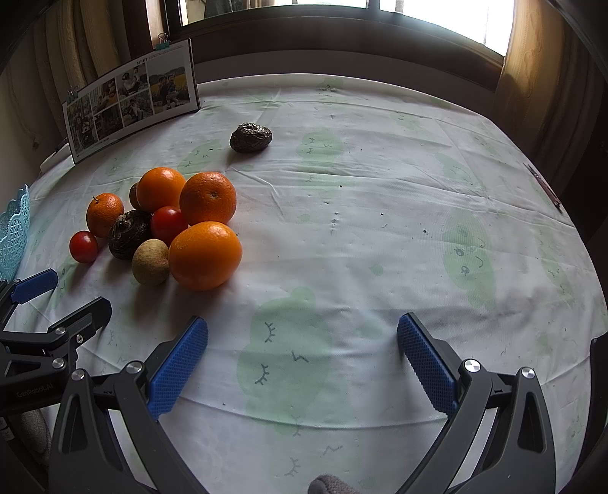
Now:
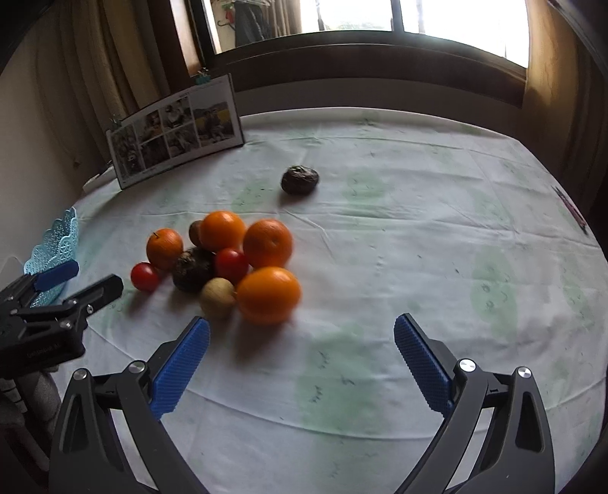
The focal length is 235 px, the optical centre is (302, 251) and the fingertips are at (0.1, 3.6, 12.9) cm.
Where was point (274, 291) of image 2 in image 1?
[209, 248]
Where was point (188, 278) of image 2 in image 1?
[123, 243]
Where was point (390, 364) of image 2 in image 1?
[350, 337]
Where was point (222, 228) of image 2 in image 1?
[160, 185]
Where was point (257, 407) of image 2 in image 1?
[196, 391]
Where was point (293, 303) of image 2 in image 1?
[232, 263]
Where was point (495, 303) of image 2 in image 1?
[471, 269]
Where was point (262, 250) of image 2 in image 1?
[200, 204]
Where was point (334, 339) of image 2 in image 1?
[282, 306]
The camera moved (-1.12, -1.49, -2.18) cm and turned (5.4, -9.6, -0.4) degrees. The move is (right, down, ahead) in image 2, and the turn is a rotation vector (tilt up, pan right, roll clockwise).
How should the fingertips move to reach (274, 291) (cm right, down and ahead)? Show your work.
Same point in image 1: (209, 248)
Lens distortion: too large to triangulate
Depth by eye ≈ 13.5 cm
Right of the camera = (x - centre x) · depth / focal length = (274 - 302) · 13.5 / 235 = -1.6 cm
Down from the camera = (y - centre y) · depth / focal length = (291 - 251) · 13.5 / 235 = 2.3 cm
From the fingertips = (right, down, depth) - fingertips = (-1.6, 2.3, 13.5) - (0.1, 3.6, 12.9) = (-1.7, -1.3, 0.6) cm
Would the fingertips close on that exact spot? maybe
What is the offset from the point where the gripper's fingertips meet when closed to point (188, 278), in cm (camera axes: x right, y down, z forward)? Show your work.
Same point in image 1: (123, 243)
Lens distortion: too large to triangulate
Depth by eye ≈ 16.7 cm
Right of the camera ≈ -8.9 cm
Down from the camera ≈ 2.1 cm
From the fingertips = (right, down, depth) - fingertips = (-8.9, 2.1, 16.7) - (0.1, 3.6, 12.9) = (-9.0, -1.5, 3.8) cm
Would the fingertips close on that exact spot? no
